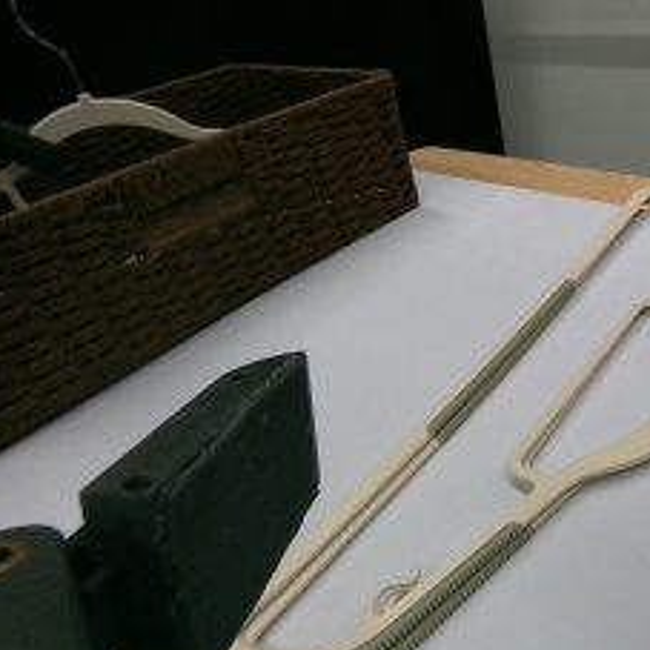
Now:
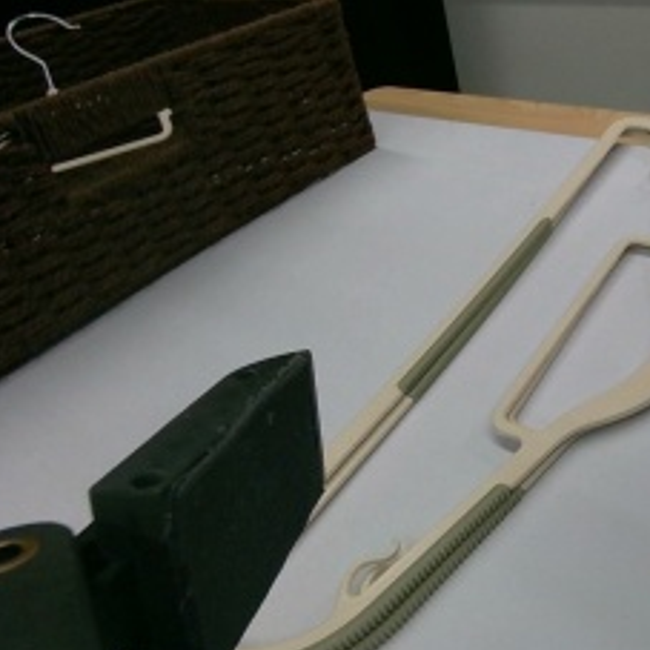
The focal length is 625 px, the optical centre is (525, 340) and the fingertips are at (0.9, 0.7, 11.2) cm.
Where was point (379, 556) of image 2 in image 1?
[401, 582]
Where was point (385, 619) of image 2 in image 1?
[404, 637]
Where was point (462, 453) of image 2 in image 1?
[480, 493]
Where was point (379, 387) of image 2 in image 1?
[409, 431]
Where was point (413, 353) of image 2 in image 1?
[442, 400]
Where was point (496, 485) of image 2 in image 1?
[509, 522]
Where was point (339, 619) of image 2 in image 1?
[364, 634]
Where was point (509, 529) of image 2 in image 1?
[519, 563]
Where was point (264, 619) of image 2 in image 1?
[295, 631]
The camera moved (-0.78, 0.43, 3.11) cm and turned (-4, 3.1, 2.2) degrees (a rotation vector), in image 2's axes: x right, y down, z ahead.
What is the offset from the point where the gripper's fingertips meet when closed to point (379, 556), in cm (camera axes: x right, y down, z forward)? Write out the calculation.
In image 1: (401, 582)
Lens distortion: small
Without the rotation = (401, 582) rotated by (4, -3.1, -2.2) degrees = (377, 541)
Parallax in y = 541 - 556 = -15 px
Pixels from centre = 541 - 340 = 201 px
Depth = (focal length · move down - pixels from centre · move ahead) / parallax = (625 · 0.43 - 201 · 3.11) / (-15) = (268.75 - 625.11) / (-15) = -356.36 / (-15) = 23.8 cm
Right of the camera = (x - centre x) · depth / focal length = (379 - 525) · 23.8 / 625 = -5.6 cm
Down from the camera = (y - centre y) · depth / focal length = (556 - 340) · 23.8 / 625 = 8.2 cm
From the fingertips = (right, down, depth) - fingertips = (-5.6, 8.2, 23.8) - (0.9, 0.7, 11.2) = (-6.5, 7.5, 12.6) cm
Is that point where the fingertips would close? no
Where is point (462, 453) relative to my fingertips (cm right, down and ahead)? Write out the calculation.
In image 1: (480, 493)
Lens distortion: small
Without the rotation = (480, 493) rotated by (4, -3.1, -2.2) degrees = (452, 450)
Parallax in x = 452 - 462 = -10 px
Pixels from centre = 452 - 525 = -73 px
Depth = (focal length · move right - pixels from centre · move ahead) / parallax = (625 · (-0.78) - (-73) · 3.11) / (-10) = (-487.5 - (-227.03)) / (-10) = -260.47 / (-10) = 26.0 cm
Right of the camera = (x - centre x) · depth / focal length = (462 - 525) · 26.0 / 625 = -2.6 cm
Down from the camera = (y - centre y) · depth / focal length = (453 - 340) · 26.0 / 625 = 4.7 cm
From the fingertips = (right, down, depth) - fingertips = (-2.6, 4.7, 26.0) - (0.9, 0.7, 11.2) = (-3.5, 4.0, 14.8) cm
Is that point where the fingertips would close? no
